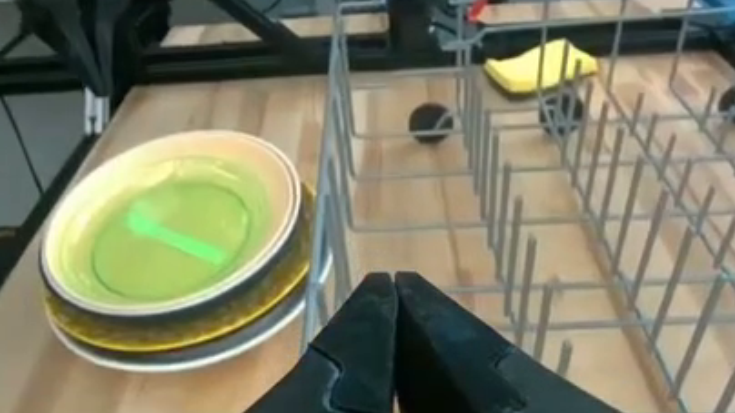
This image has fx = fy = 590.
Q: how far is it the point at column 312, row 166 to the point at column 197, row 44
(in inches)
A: They're about 14.2 inches apart.
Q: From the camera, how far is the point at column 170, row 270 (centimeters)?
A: Looks like 42.3 centimeters.
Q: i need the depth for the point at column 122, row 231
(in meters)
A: I'd say 0.454 meters.
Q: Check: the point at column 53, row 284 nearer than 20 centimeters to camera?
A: Nope.
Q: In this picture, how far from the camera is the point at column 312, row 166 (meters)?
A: 0.586 meters.
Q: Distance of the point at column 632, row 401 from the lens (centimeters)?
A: The depth is 36.7 centimeters.
